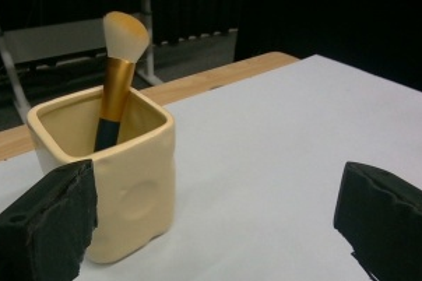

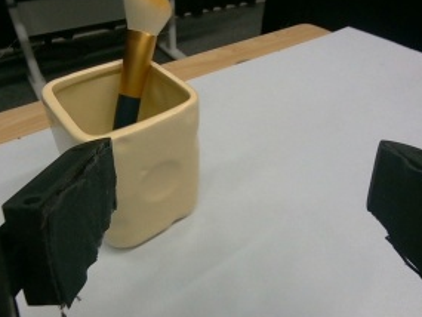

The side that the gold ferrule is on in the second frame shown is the left.
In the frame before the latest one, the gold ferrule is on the left.
